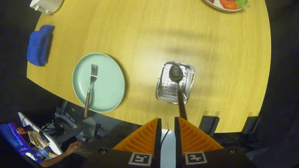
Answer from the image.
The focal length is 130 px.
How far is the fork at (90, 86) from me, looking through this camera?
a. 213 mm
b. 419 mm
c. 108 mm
b

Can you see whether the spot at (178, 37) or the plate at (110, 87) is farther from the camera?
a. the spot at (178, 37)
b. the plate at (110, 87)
b

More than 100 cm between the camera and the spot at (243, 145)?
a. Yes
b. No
b

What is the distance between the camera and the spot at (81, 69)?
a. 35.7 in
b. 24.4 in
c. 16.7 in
c

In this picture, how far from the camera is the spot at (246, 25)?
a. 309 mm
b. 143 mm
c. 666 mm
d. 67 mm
a

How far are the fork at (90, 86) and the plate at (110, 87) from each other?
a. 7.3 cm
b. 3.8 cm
a

